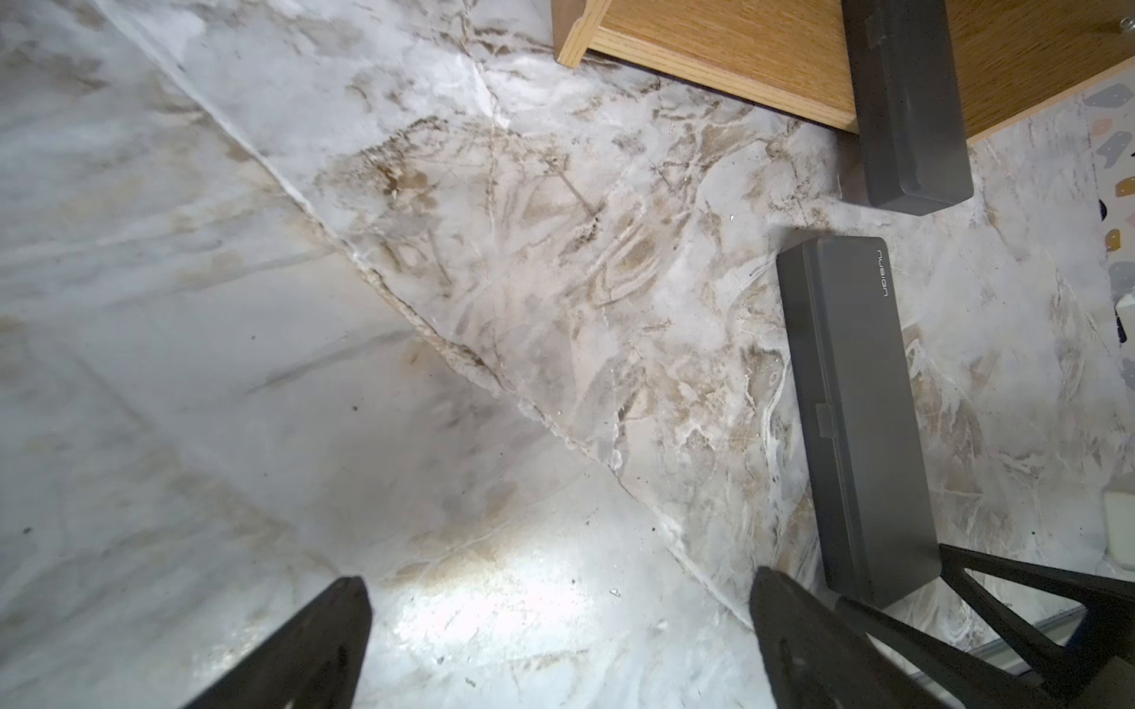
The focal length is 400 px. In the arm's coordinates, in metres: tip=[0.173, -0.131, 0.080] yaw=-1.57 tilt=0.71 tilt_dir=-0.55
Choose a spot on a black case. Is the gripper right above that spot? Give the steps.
Black case: pixel (837, 284)
Going straight down, the gripper lands at: (485, 522)
Gap right in the picture ≈ 0.190 m
Gap up in the picture ≈ 0.109 m
Picture right, in the arm's axes = (cos(yaw), sin(yaw)) = (cos(-1.57), sin(-1.57)) = (0.001, -1.000)
Picture up, in the arm's axes = (-sin(yaw), cos(yaw)) = (1.000, 0.001)
Move = gap right × picture right + gap up × picture up = 0.190 × (0.001, -1.000) + 0.109 × (1.000, 0.001) = (0.109, -0.190) m
New position = tip + move = (0.173, -0.131) + (0.109, -0.190) = (0.282, -0.321) m
Length of the move = √(0.109² + (-0.190)²) = 0.219 m
Lined up (within 0.02 m)? 0.219 ≥ 0.02, so no
